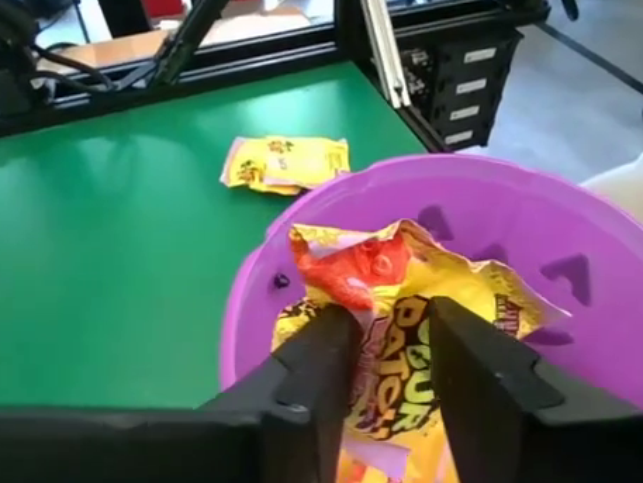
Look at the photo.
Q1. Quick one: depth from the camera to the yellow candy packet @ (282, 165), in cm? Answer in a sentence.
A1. The camera is separated from the yellow candy packet @ (282, 165) by 39.2 centimetres.

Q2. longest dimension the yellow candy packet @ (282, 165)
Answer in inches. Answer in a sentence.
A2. The actual length of the yellow candy packet @ (282, 165) is close to 4.3 inches.

